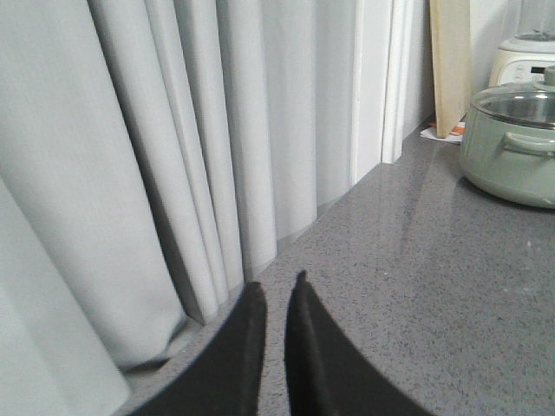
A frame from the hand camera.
The camera is separated from point x=204, y=306 by 19 in.
The camera is separated from point x=338, y=187 by 29 in.
The camera is separated from point x=157, y=277 by 17 in.
The camera is separated from point x=207, y=199 by 18 in.
The camera is separated from point x=438, y=394 by 15 in.
